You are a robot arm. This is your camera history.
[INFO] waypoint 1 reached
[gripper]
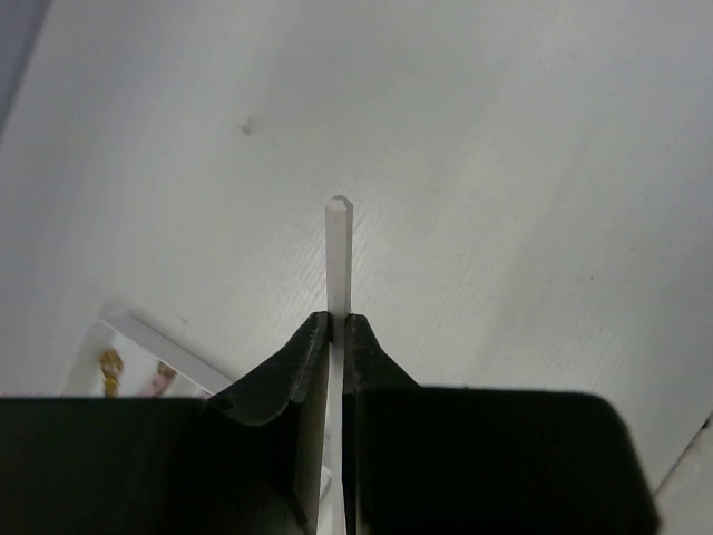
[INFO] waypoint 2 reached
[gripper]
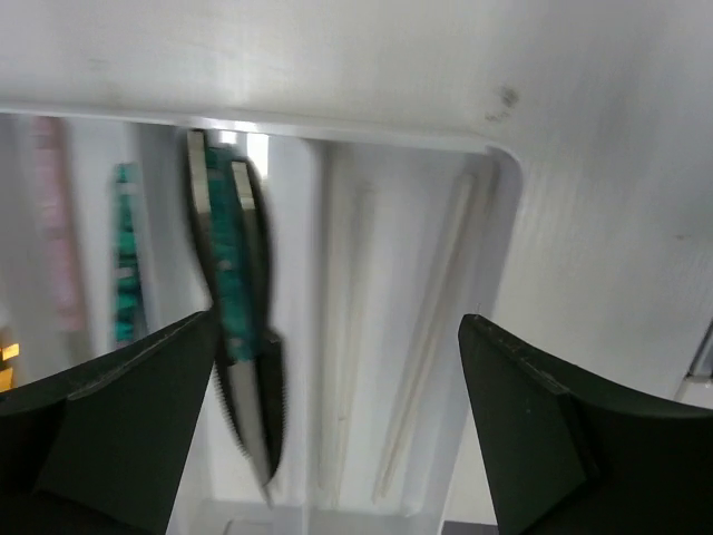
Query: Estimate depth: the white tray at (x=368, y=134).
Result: In this image, the depth of the white tray at (x=368, y=134) is roughly 19cm.
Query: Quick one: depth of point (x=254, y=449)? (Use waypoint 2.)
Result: The photo places point (x=254, y=449) at a depth of 27cm.
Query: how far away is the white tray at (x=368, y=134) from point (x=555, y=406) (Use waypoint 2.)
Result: The estimated distance from the white tray at (x=368, y=134) to point (x=555, y=406) is 14cm.
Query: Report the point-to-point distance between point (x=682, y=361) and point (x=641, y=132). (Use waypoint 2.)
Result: Point (x=682, y=361) and point (x=641, y=132) are 14cm apart.
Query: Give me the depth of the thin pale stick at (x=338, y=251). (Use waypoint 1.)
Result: Measured from the camera, the thin pale stick at (x=338, y=251) is 13cm away.
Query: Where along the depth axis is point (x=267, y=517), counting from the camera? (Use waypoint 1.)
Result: Point (x=267, y=517) sits 7cm from the camera.
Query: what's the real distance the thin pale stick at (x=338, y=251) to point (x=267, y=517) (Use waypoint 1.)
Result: The estimated distance from point (x=267, y=517) to the thin pale stick at (x=338, y=251) is 8cm.
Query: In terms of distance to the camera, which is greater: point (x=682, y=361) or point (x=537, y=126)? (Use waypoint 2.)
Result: When point (x=682, y=361) and point (x=537, y=126) are compared by camera distance, the farther is point (x=682, y=361).
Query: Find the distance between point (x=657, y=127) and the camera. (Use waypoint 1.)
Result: Point (x=657, y=127) appears at a camera distance of 32cm.
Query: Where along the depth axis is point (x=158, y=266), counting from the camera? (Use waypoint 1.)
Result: The camera's distance to point (x=158, y=266) comes out to 42cm.
